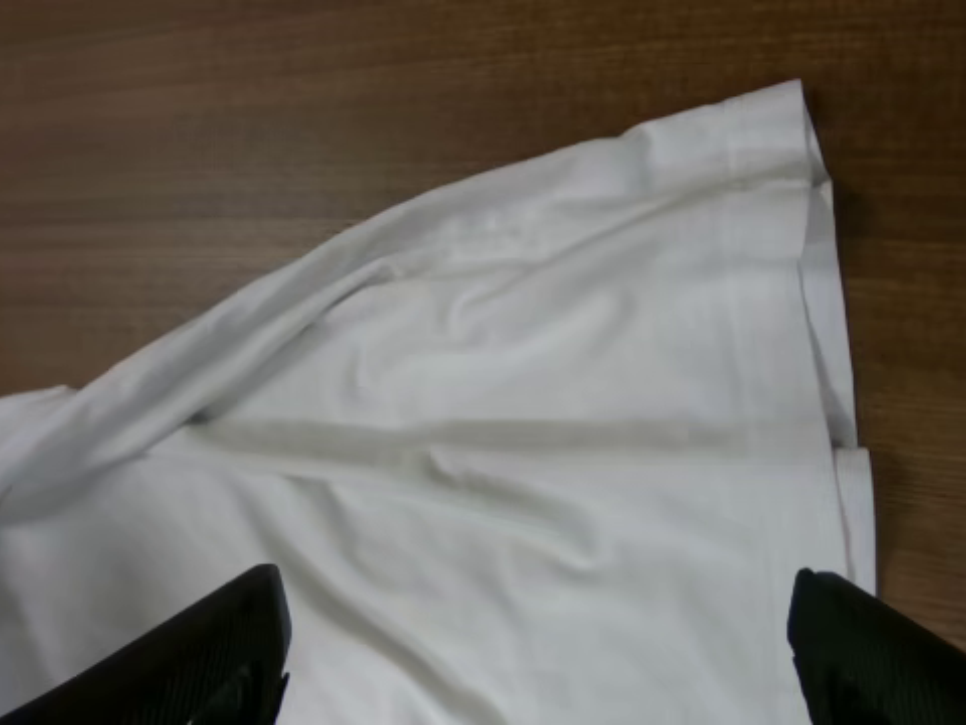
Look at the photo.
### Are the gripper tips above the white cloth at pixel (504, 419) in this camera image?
No.

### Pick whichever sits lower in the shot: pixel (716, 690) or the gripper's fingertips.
Pixel (716, 690) is lower in the shot.

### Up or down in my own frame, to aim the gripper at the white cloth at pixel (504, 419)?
It's down in the gripper's frame.

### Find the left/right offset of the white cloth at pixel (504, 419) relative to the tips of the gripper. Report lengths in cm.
Should be 2.0 cm left.

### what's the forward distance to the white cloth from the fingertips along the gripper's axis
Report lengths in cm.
Around 14.6 cm forward.

